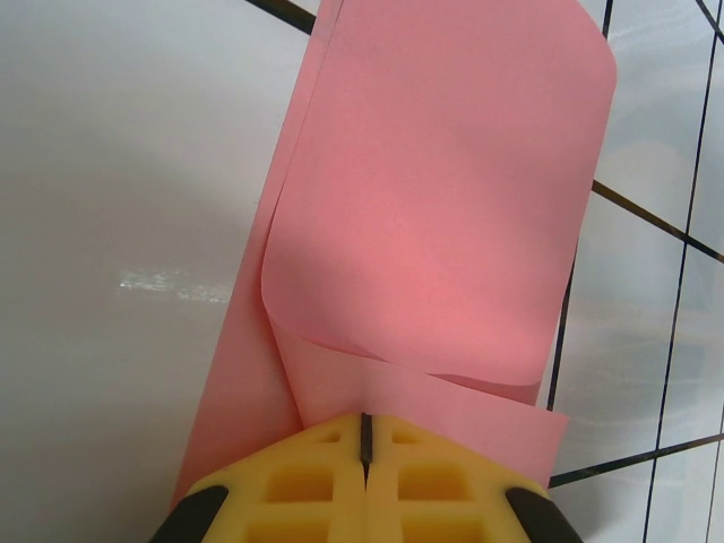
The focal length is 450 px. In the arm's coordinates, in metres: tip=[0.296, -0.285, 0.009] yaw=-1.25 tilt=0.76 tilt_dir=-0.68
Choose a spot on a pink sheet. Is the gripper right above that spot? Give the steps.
Pink sheet: at (411, 248)
Going straight down, the gripper lands at: (357, 432)
Offset right in the picture: about 0.014 m
Offset up in the picture: about 0.040 m
Picture right, in the arm's axes = (cos(yaw), sin(yaw)) = (cos(-1.25), sin(-1.25)) = (0.315, -0.949)
Picture up, in the arm's axes = (-sin(yaw), cos(yaw)) = (0.949, 0.315)
Move = offset right * picture right + offset up * picture up = 0.014 * (0.315, -0.949) + 0.040 * (0.949, 0.315) = (0.042, -0.001) m
Goal = tip + move = (0.296, -0.285) + (0.042, -0.001) = (0.338, -0.286) m
Distance to move = sqrt(0.042^2 + (-0.001)^2) = 0.042 m
Lined up (within 0.02 m)? 0.042 >= 0.02, so no
